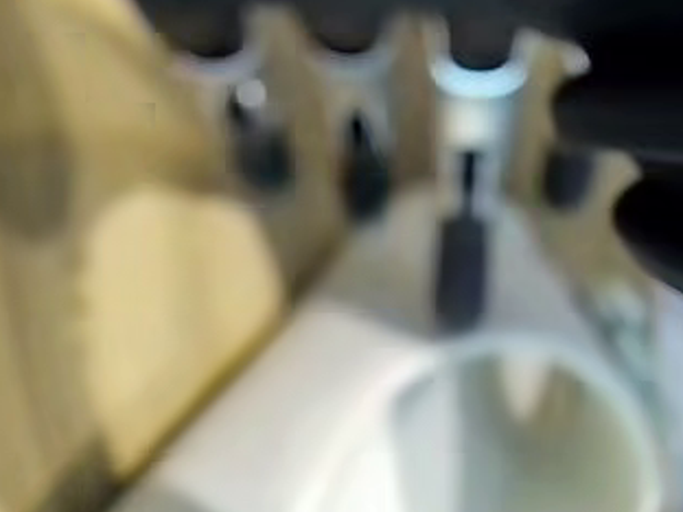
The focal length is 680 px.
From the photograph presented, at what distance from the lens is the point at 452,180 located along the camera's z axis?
150 millimetres

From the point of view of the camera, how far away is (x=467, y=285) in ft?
0.610

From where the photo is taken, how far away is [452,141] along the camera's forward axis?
0.142 metres

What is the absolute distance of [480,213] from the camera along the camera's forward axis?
0.159m

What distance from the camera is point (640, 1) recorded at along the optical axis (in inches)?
2.47

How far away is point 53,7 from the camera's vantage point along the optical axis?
0.579 feet

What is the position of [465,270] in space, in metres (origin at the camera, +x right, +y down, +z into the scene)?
(0.033, 0.004, 0.182)

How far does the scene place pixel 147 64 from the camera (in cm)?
20.2

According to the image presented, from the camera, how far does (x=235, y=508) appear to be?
0.553ft

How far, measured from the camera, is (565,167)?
0.163 meters
